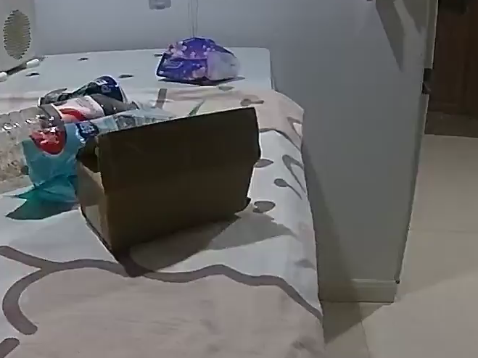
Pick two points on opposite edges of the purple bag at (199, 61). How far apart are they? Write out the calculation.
Actual span: about 14.1 cm
Edges: (159, 61), (238, 61)
Span in the image = 238 - 159 = 79 px
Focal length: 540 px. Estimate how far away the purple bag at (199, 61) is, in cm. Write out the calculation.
Distance = focal length * actual span / span in the image = 540 * 14.1 / 79 = 96.4 cm
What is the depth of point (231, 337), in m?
0.312
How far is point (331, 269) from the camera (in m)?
1.601
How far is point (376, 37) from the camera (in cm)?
125.3
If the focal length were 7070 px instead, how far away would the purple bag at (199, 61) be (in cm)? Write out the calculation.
Distance = focal length * actual span / span in the image = 7070 * 14.1 / 79 = 1261.9 cm
